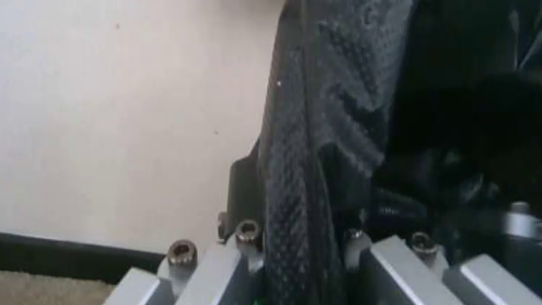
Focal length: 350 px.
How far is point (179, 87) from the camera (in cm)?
44.6
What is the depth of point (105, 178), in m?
0.495
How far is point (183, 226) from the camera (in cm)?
54.2
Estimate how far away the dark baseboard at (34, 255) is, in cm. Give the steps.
Physical span ~ 5.2 cm
Edges: (32, 273), (36, 238)
Apparent span = sqrt((36 - 32)**2 + (273 - 238)**2) = 35 px
Distance = focal length * physical span / apparent span = 350 * 5.2 / 35 = 52.0 cm
